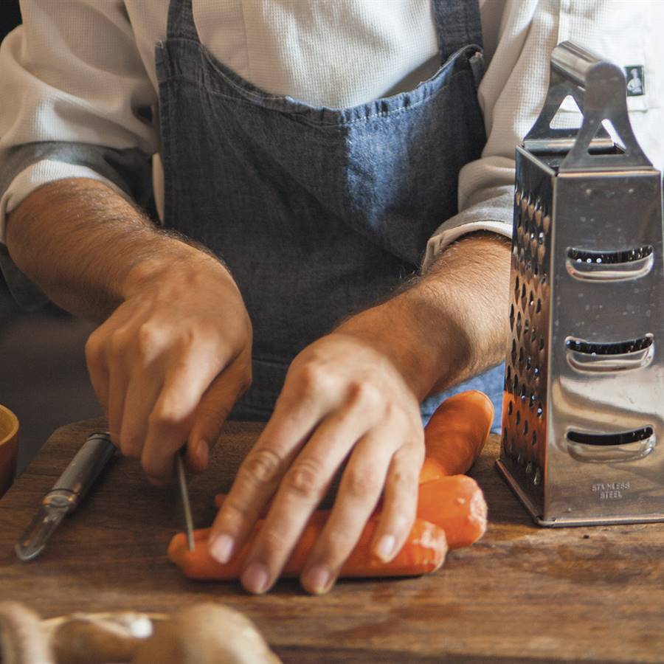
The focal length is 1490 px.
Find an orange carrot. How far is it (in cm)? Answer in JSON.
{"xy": [356, 565], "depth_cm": 88.5}
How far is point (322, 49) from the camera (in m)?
1.214
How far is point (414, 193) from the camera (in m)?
1.271
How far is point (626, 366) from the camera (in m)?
0.942
